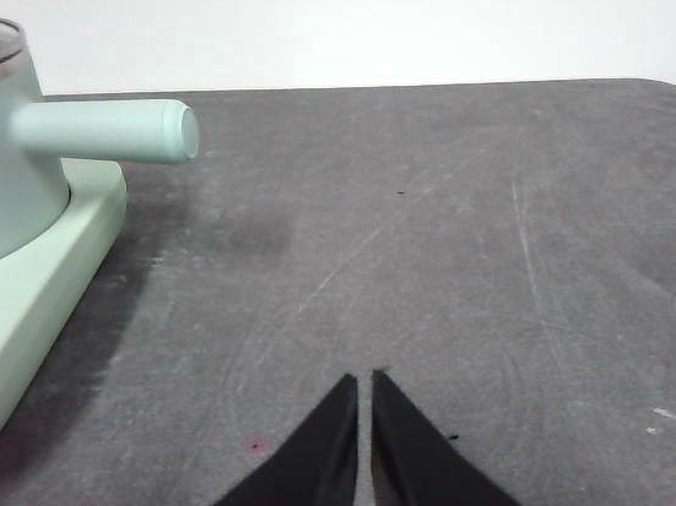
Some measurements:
Q: In this picture, how far from the camera is the spot at pixel [431, 464]? Reply in plain English.
A: Roughly 8.1 cm.
Q: How far is the spot at pixel [513, 425] from where the picture was taken? Reply in plain English.
A: Roughly 25.4 cm from the viewpoint.
Q: Say the depth of the spot at pixel [196, 321]. Reply in plain English.
A: Approximately 32.4 cm.
Q: Next, the distance between the spot at pixel [196, 321] and the spot at pixel [61, 71]. Reply in plain English.
A: About 50.0 cm apart.
Q: Which has the lower depth value, the spot at pixel [58, 10] or the spot at pixel [114, 474]? Reply in plain English.
A: The spot at pixel [114, 474] is in front.
Q: Straight-line distance, the spot at pixel [431, 464] to the spot at pixel [183, 90]? Reply in plain English.
A: Somewhere around 68.2 cm.
Q: Is the spot at pixel [183, 90] less than 30 cm away from where the picture was taken? Write 1 for yes and 0 for no.
A: 0
Q: How far does the camera sit from the spot at pixel [61, 71]? Reply in plain English.
A: Its depth is about 67.7 cm.
